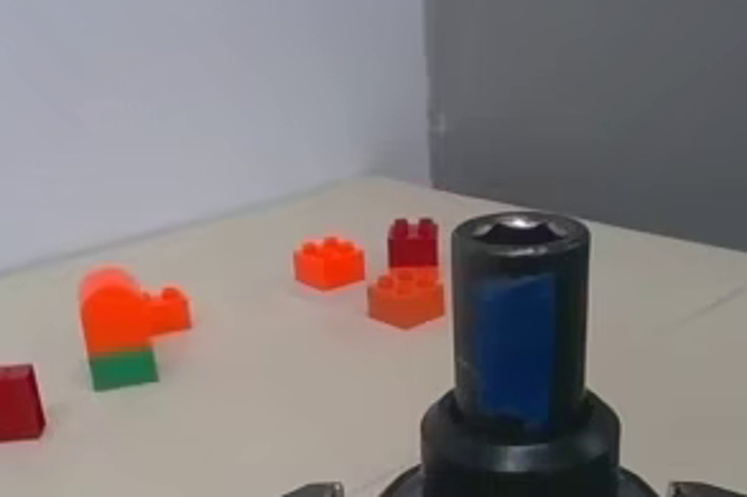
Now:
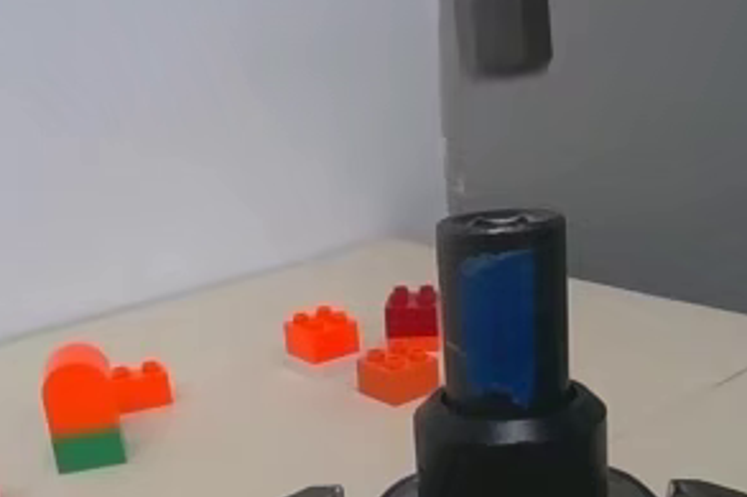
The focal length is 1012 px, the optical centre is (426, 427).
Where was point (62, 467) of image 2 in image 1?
[98, 385]
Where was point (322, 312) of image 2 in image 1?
[329, 242]
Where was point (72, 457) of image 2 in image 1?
[107, 375]
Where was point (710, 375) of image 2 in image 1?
[693, 302]
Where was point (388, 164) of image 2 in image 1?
[376, 103]
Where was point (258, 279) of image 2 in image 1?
[254, 213]
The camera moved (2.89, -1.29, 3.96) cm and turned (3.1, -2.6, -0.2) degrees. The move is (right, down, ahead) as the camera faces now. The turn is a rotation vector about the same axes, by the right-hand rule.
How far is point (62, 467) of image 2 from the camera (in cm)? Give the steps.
Same point in image 1: (98, 385)
Lens distortion: small
With the camera's turn undone = (98, 385) rotated by (-3.1, 2.6, 0.2) degrees = (148, 439)
Disparity in x = 148 − 62 = 86 px
Pixels from centre = 148 − 426 = -278 px
Depth = (focal length × move right − pixels from centre × move ahead) ÷ disparity = (1012 × 2.89 − (-278) × 3.96) ÷ 86 = (2924.68 − (-1100.88)) ÷ 86 = 4025.56 ÷ 86 = 46.8 cm
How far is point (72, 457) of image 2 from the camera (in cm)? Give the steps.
Same point in image 1: (107, 375)
Lens distortion: small
With the camera's turn undone = (107, 375) rotated by (-3.1, 2.6, 0.2) degrees = (157, 429)
Disparity in x = 157 − 72 = 85 px
Pixels from centre = 157 − 426 = -269 px
Depth = (focal length × move right − pixels from centre × move ahead) ÷ disparity = (1012 × 2.89 − (-269) × 3.96) ÷ 85 = (2924.68 − (-1065.24)) ÷ 85 = 3989.92 ÷ 85 = 46.9 cm
